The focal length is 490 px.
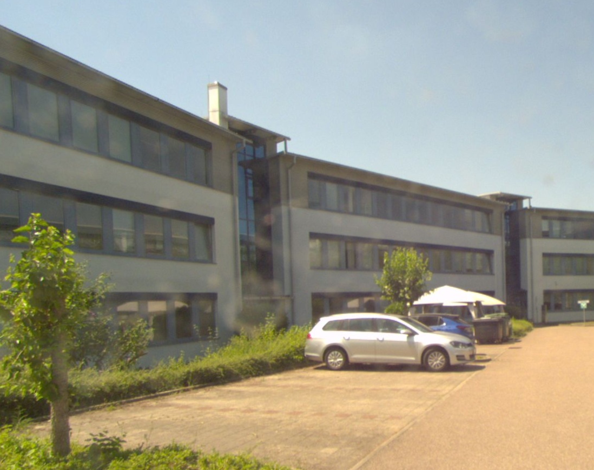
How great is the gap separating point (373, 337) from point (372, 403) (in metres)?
3.68

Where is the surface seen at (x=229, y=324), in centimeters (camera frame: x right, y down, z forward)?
(-277, 399, 2326)

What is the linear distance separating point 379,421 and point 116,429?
12.4ft

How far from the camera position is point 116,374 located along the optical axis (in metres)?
10.3

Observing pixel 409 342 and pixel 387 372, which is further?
pixel 387 372

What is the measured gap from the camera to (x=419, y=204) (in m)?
32.6

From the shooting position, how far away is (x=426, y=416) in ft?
23.6

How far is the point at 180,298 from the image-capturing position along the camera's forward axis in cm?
2116

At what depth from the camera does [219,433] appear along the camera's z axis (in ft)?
23.2

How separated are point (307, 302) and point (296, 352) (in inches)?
504

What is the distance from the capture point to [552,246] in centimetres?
3889

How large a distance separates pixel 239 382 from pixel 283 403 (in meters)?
2.61

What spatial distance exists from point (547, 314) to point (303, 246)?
24118mm

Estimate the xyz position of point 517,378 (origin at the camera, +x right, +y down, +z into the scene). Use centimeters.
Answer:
(501, 320, 1021)

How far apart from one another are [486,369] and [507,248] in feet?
97.7

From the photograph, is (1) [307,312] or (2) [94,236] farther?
(1) [307,312]

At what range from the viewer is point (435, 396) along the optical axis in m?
8.83

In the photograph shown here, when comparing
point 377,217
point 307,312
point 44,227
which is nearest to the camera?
point 44,227

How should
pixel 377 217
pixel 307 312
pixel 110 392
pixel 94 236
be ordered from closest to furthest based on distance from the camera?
pixel 110 392 → pixel 94 236 → pixel 307 312 → pixel 377 217

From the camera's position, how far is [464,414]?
7096mm

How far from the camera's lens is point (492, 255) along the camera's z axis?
36834mm

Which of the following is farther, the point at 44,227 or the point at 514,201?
the point at 514,201

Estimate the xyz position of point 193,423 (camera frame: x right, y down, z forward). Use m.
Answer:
(-1.51, 2.88, 7.95)
